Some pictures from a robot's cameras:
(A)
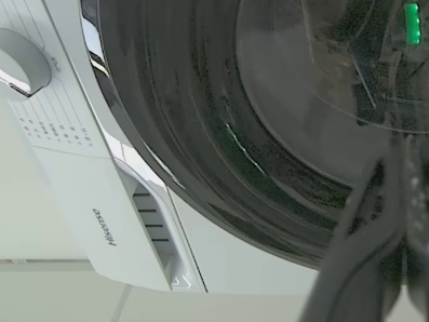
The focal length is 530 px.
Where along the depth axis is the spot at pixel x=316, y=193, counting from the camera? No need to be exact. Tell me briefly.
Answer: Depth: 47cm.
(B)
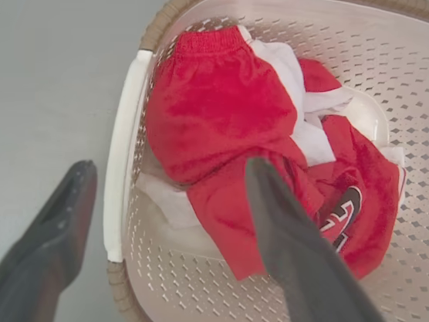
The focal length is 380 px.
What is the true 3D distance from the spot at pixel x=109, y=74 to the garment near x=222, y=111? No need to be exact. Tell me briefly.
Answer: approx 15cm
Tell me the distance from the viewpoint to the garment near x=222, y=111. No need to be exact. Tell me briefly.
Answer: The camera is 29cm from the garment near x=222, y=111.
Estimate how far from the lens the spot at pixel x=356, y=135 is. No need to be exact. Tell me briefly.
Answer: Approximately 39cm.
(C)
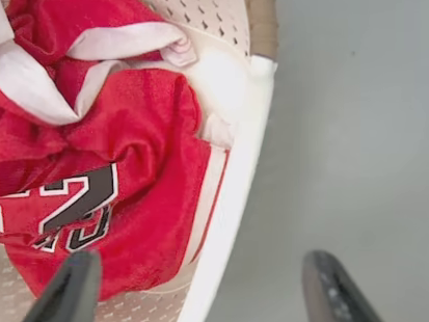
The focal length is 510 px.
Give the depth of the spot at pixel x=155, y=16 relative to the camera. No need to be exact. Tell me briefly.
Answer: Its depth is about 33cm.
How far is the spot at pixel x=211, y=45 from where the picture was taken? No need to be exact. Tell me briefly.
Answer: Around 33cm.
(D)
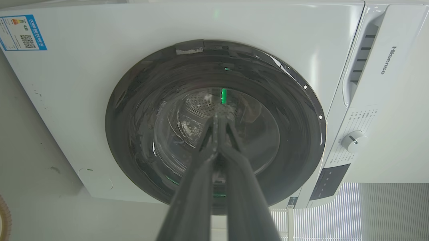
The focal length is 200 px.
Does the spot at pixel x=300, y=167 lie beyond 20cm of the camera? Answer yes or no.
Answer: yes
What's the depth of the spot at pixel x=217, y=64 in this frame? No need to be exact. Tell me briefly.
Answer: Somewhere near 35cm.
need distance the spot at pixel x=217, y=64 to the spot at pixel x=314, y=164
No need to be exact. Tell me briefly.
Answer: Approximately 34cm.
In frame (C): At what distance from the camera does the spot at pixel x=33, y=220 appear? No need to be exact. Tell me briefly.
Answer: 31cm or so.
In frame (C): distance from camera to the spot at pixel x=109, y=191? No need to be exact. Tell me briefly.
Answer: Roughly 31cm.
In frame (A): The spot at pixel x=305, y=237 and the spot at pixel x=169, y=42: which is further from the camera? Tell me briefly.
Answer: The spot at pixel x=305, y=237 is the farther one.
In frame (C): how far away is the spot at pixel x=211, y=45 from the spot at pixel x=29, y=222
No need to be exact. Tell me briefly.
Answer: 16cm
